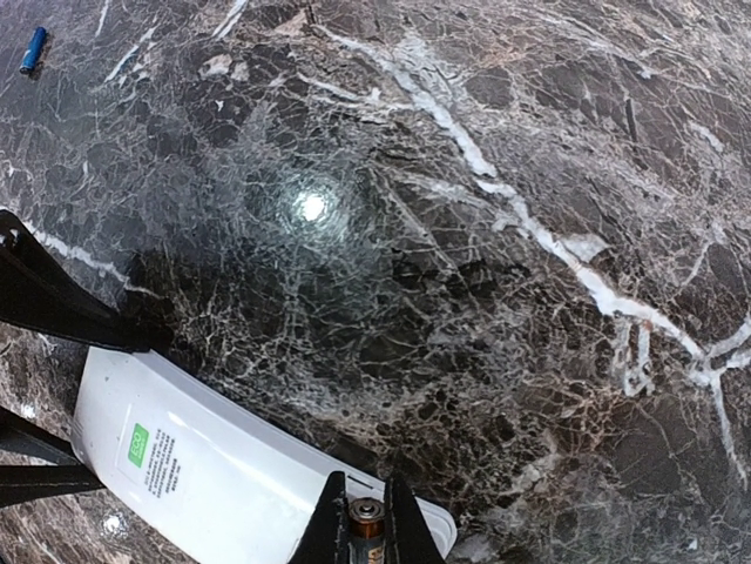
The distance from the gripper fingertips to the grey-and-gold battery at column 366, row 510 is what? 15 millimetres.
